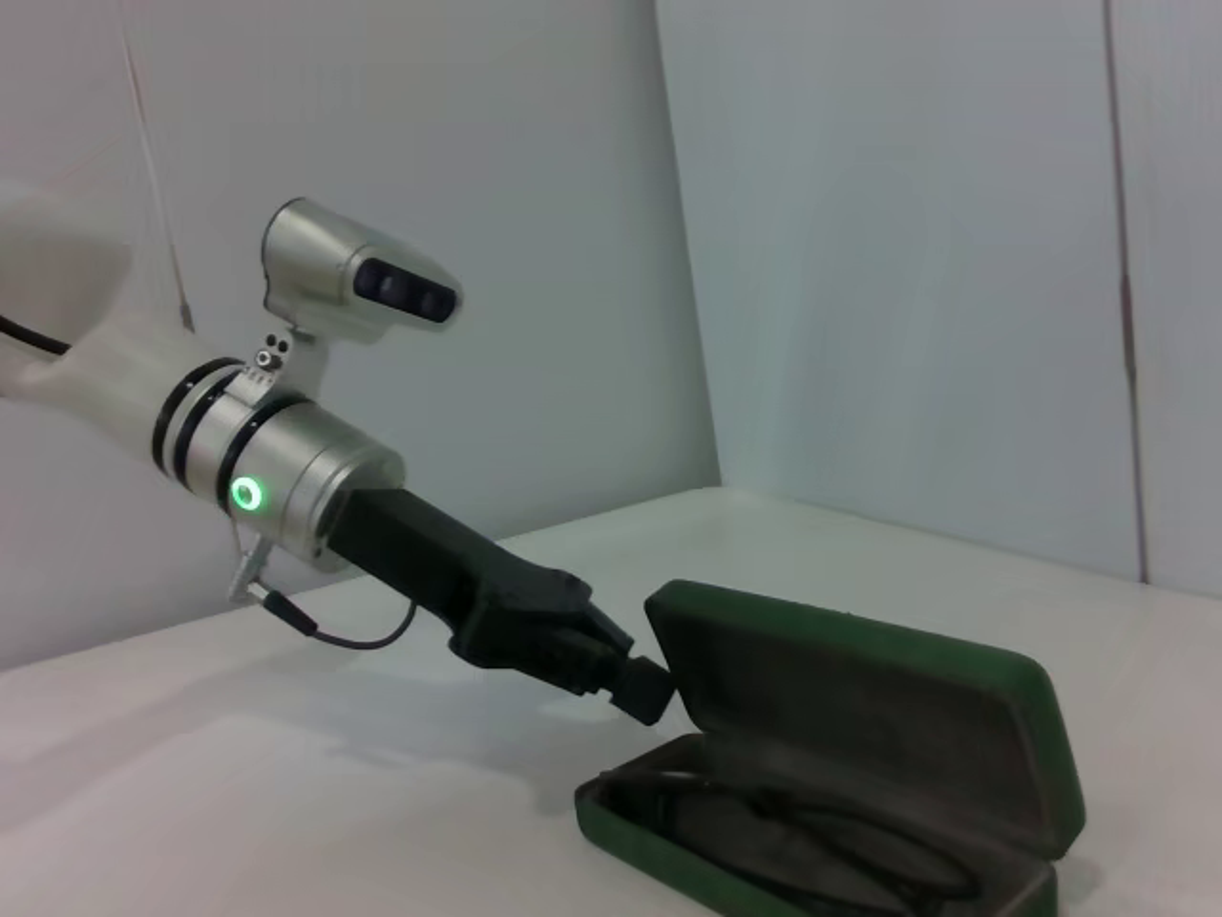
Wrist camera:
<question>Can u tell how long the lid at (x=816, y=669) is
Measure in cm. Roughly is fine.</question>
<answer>Maybe 15 cm.</answer>
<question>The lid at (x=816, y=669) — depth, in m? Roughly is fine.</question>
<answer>Roughly 0.38 m.</answer>
